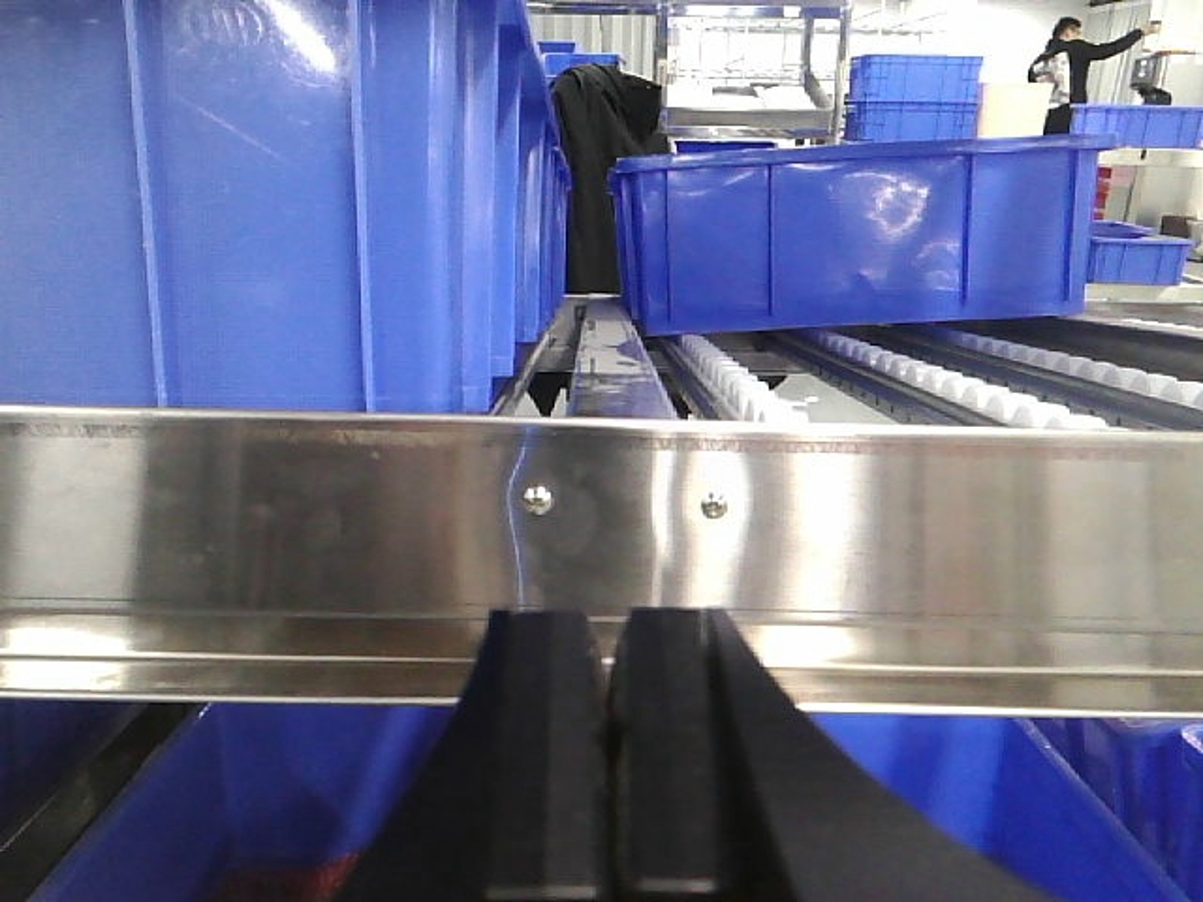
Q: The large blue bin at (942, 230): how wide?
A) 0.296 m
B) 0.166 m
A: B) 0.166 m
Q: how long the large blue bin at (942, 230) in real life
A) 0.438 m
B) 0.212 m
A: A) 0.438 m
